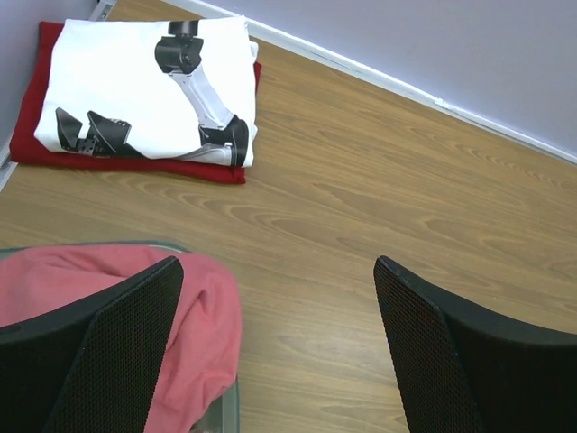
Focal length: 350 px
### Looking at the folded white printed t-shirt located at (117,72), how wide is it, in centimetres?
~24.3 cm

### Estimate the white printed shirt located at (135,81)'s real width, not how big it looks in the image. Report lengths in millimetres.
~242 mm

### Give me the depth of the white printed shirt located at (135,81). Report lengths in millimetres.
~431 mm

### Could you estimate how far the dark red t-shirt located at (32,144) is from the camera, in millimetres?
~395 mm

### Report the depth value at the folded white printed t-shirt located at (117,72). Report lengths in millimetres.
~429 mm

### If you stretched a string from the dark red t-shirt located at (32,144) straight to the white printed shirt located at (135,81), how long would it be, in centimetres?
~13.8 cm

